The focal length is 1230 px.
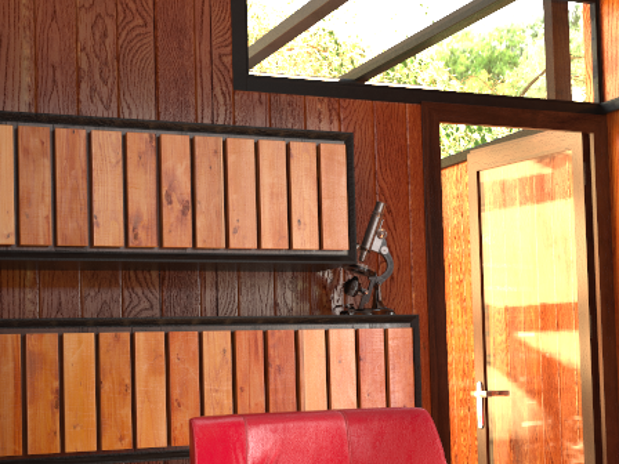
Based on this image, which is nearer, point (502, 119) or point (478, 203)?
point (502, 119)

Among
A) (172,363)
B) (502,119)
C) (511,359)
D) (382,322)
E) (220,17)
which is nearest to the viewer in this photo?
(172,363)

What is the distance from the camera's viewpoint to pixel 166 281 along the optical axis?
3694mm

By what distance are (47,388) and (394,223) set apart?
131 centimetres

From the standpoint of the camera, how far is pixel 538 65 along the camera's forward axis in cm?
431

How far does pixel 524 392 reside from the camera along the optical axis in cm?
461

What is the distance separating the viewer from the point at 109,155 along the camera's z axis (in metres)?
3.35

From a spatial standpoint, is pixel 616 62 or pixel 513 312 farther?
pixel 513 312

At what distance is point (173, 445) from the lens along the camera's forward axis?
332 centimetres

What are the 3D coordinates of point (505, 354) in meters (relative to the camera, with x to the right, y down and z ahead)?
(0.76, 0.48, 4.72)

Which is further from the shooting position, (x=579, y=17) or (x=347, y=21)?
(x=579, y=17)

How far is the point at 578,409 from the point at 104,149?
202 cm

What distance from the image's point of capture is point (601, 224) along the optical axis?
169 inches

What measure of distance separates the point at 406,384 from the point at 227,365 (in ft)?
1.83

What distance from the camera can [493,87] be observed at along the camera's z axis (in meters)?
4.23

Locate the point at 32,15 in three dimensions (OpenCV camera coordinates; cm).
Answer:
(-79, -62, 364)

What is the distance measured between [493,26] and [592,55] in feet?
1.35

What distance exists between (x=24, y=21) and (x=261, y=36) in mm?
730

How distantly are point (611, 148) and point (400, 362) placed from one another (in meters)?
1.29

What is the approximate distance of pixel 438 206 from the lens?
160 inches

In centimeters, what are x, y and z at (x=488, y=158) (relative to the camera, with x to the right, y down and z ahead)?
(71, -29, 484)

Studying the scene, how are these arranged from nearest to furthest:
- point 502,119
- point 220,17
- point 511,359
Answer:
point 220,17
point 502,119
point 511,359

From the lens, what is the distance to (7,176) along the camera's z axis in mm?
3242
